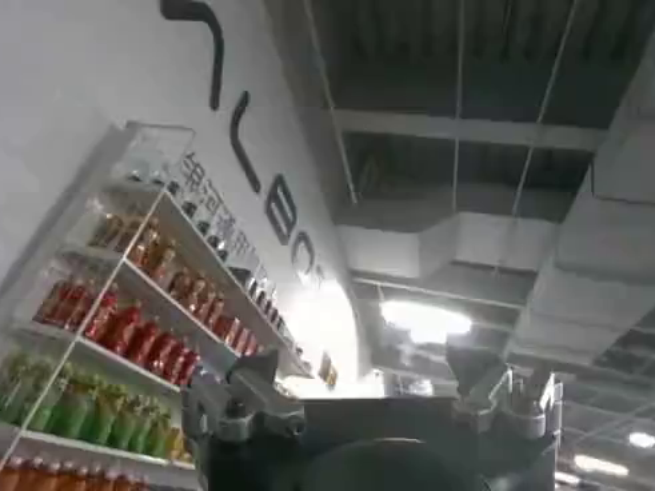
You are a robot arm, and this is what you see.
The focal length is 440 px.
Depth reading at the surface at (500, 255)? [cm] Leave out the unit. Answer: 554
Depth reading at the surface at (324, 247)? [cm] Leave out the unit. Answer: 516
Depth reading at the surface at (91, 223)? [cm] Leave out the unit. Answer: 187
